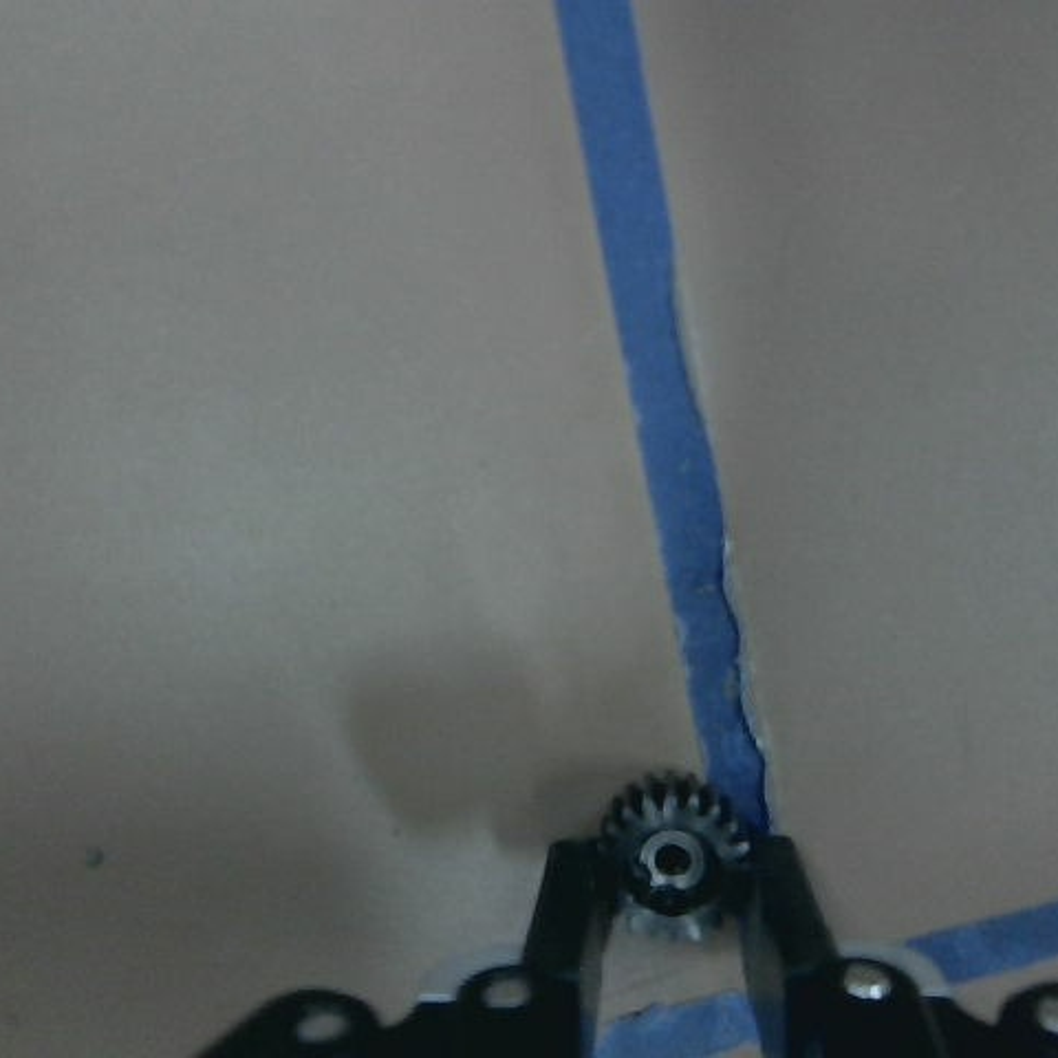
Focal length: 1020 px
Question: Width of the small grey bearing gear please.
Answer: approx. 0.020 meters

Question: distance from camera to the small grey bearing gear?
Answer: approx. 0.147 meters

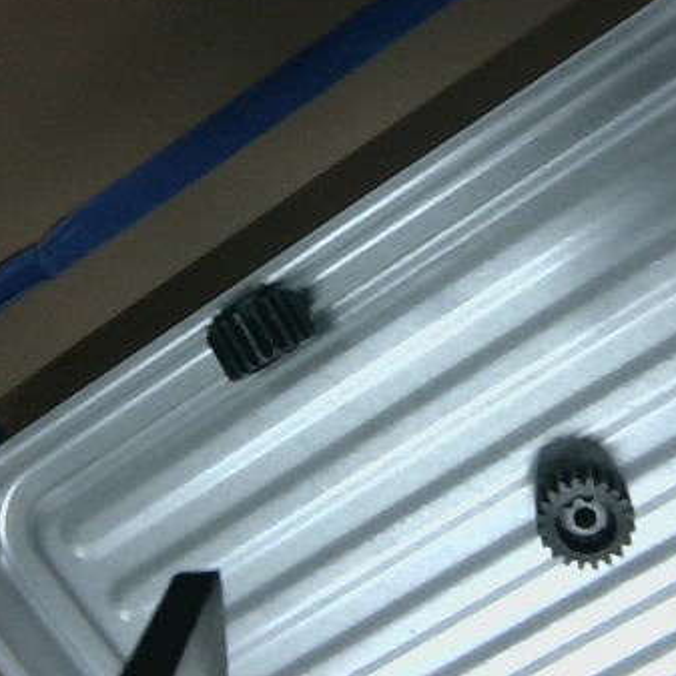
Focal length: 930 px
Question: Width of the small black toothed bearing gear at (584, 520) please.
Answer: approx. 0.021 meters

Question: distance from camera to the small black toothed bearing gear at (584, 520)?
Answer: approx. 0.211 meters

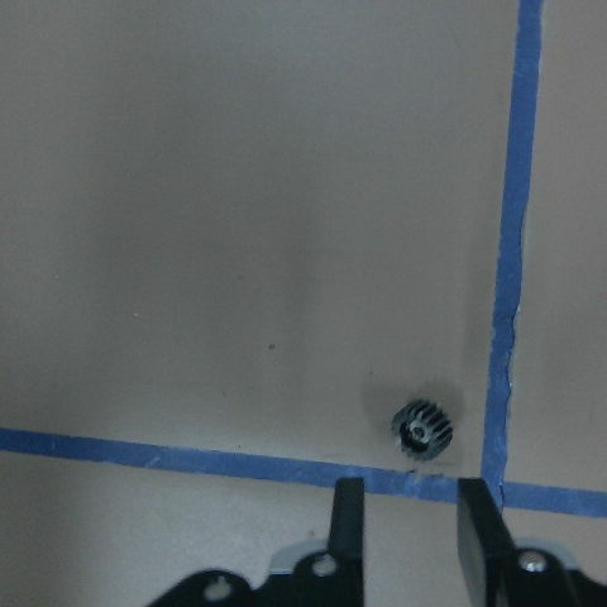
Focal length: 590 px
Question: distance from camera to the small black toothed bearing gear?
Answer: approx. 0.232 meters

